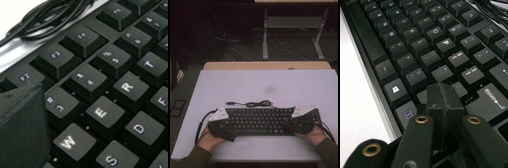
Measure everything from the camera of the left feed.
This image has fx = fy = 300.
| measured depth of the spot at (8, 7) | 22.5 centimeters. |
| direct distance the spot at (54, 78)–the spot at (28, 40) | 4.9 centimeters. |
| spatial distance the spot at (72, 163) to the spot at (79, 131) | 1.4 centimeters. |
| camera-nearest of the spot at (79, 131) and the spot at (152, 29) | The spot at (79, 131). |
